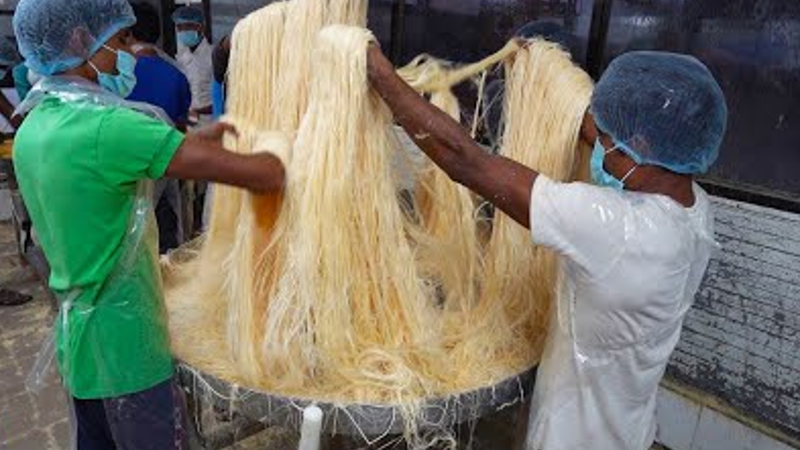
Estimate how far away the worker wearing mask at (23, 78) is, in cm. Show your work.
Endpoints: (23, 60), (19, 101)
Actual span ≈ 30.9 cm
Span in the image = √((23 - 19)² + (101 - 60)²) = 41 px
Focal length ≈ 570 px
Distance = focal length × actual span / span in the image = 570 × 30.9 / 41 = 429.6 cm
